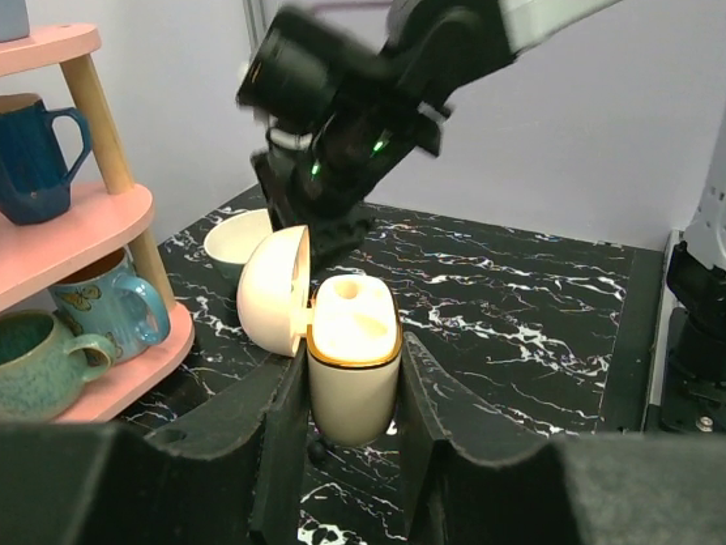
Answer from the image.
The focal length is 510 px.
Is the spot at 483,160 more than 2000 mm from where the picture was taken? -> no
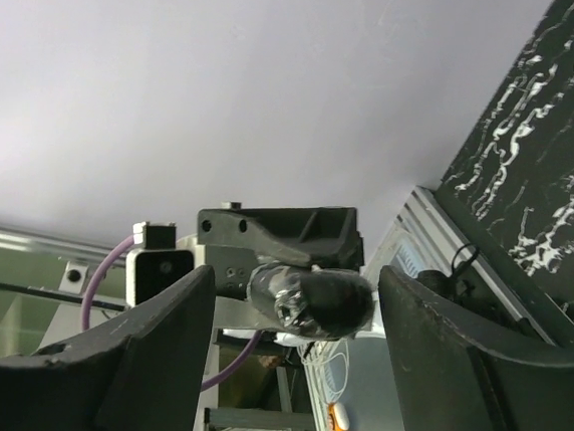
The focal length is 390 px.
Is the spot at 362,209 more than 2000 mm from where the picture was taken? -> no
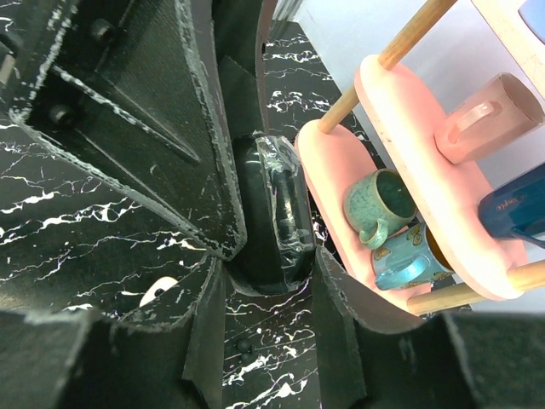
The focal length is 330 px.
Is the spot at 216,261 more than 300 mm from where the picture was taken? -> no
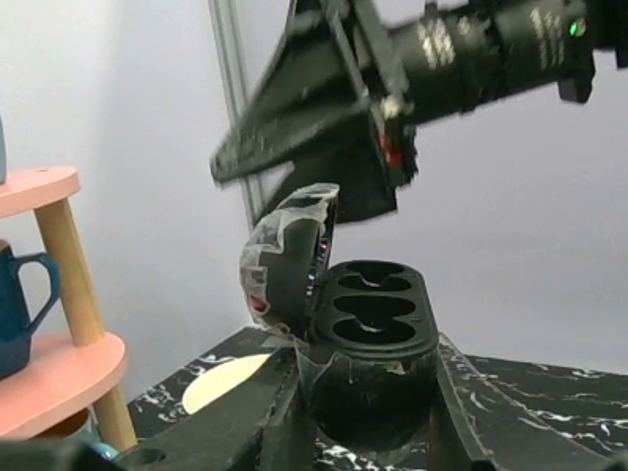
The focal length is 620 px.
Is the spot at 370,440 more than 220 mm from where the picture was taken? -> no
